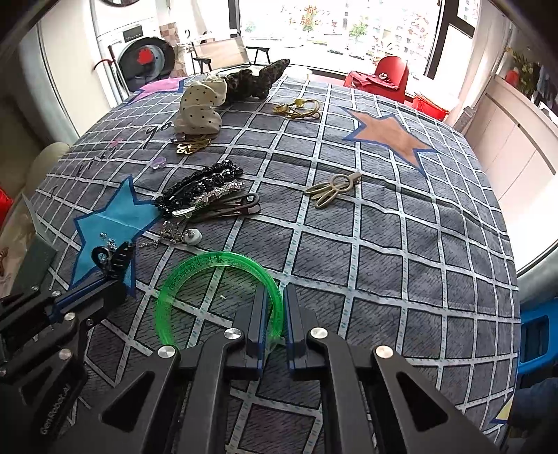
How far is point (213, 344) from me, looking through this camera, in m? Leave out the unit.
0.069
How far is the beige bunny clip at (331, 190) located from point (313, 195), in m? Leave out the unit.
0.015
Can you estimate how far point (344, 248) is from point (230, 169), in m? Leave out the unit.
0.117
Say the depth of the beige bunny clip at (331, 190). [m] Leave out the unit.
0.169
Is point (344, 248) nearer than 0.07 meters to the camera or not?
No.
What distance is point (313, 195) from the camera at, in m? Leave out the unit.
0.171
